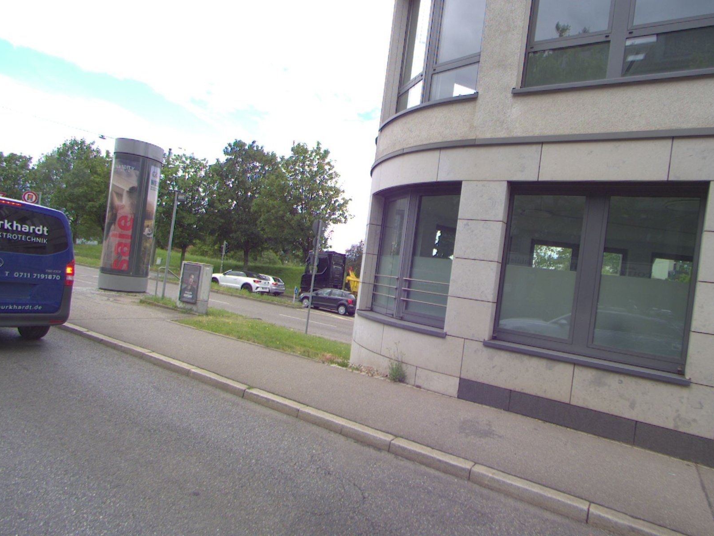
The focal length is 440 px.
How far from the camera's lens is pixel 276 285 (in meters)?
32.8

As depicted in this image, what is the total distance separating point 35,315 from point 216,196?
135ft

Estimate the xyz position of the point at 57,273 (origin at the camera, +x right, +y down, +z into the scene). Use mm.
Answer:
(-3983, 76, 6170)

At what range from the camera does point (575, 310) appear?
5097 mm

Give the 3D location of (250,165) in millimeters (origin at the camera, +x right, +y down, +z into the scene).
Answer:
(-9943, -9305, 42586)

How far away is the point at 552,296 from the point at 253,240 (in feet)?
137

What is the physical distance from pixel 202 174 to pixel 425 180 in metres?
38.2

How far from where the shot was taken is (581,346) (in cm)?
504

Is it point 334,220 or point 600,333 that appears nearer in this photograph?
point 600,333

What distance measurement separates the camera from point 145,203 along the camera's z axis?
15.2 meters

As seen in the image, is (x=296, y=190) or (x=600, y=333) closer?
(x=600, y=333)

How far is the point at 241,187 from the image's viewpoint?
4140 centimetres

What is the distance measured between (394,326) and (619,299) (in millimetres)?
2953

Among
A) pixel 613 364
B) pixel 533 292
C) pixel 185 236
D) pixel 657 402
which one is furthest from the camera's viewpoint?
pixel 185 236

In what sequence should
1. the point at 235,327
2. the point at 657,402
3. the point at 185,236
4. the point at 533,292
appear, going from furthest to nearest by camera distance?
1. the point at 185,236
2. the point at 235,327
3. the point at 533,292
4. the point at 657,402

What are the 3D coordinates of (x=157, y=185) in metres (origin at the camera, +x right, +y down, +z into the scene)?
(-6.77, -2.70, 15.62)

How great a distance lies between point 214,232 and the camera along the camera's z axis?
1699 inches

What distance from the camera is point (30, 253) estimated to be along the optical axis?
5890 mm

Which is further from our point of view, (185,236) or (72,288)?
(185,236)

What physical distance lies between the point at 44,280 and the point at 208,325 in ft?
11.5

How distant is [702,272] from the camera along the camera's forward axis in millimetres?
4279

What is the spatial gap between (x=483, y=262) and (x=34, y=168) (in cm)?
6116

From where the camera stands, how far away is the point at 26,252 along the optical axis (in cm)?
586
